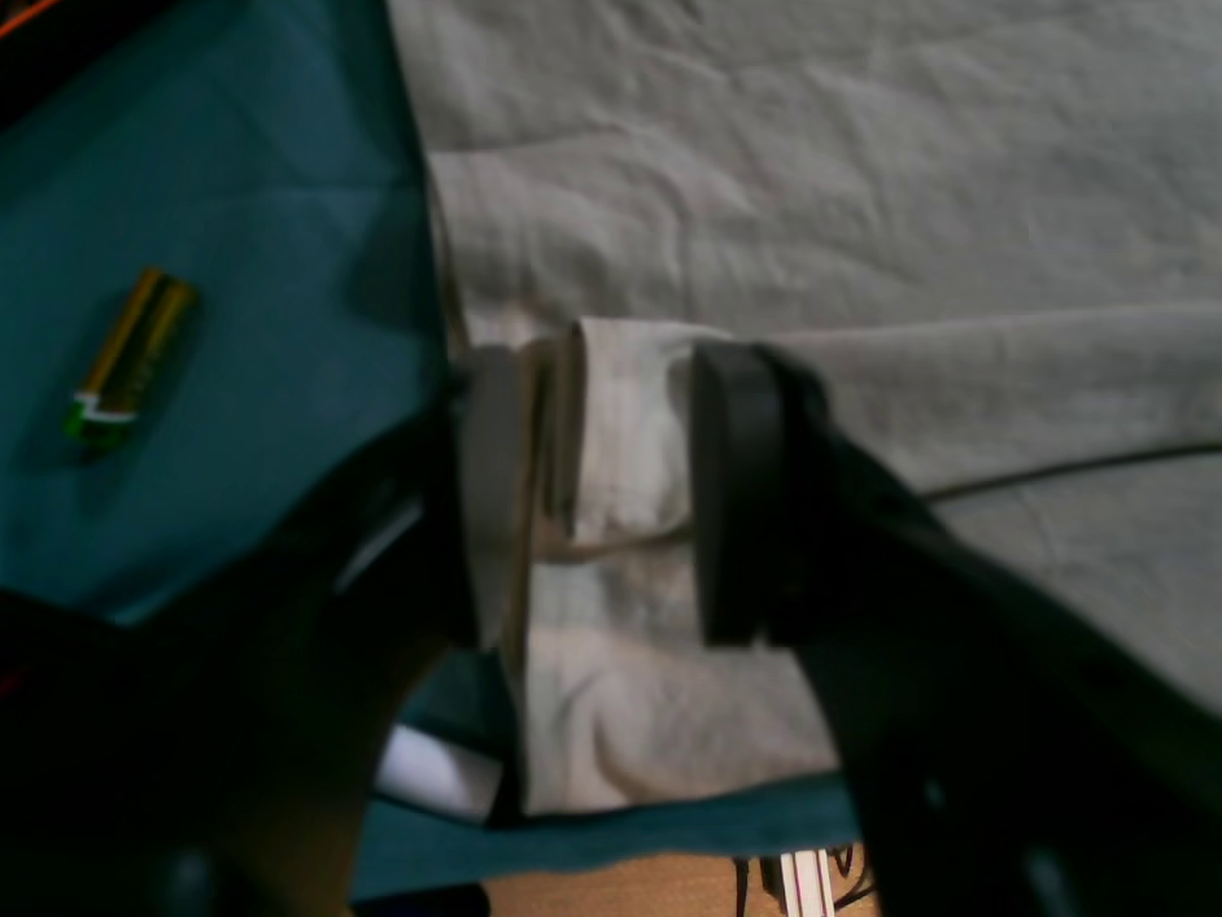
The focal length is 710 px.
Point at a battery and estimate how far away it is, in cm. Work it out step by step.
Position in the image: (149, 324)
Endpoints: (87, 445), (171, 277)
Size in the image = sqrt((171 - 87)^2 + (445 - 277)^2) = 188 px
Actual size ≈ 5.1 cm
Distance from the camera = focal length * actual size / size in the image = 710 * 5.1 / 188 = 19.3 cm
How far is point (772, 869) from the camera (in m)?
0.196
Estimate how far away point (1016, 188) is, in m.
0.212
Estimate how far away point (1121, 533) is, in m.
0.207
